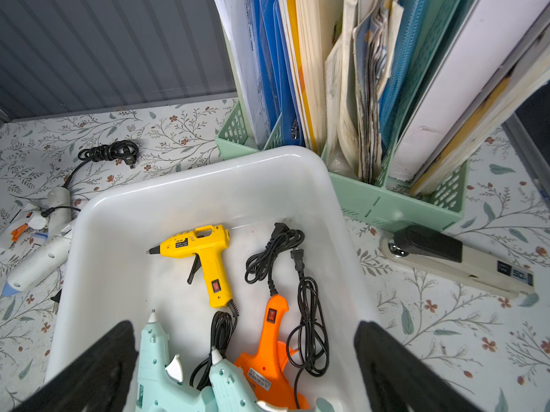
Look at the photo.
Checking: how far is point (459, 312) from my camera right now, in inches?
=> Around 12.8 inches.
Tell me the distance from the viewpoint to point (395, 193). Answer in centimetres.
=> Around 29.7 centimetres.
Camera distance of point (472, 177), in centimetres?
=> Around 40.4 centimetres.
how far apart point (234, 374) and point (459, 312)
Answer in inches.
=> Around 11.4 inches.
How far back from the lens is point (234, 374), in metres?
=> Around 0.252 metres.
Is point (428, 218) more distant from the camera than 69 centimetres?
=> No.
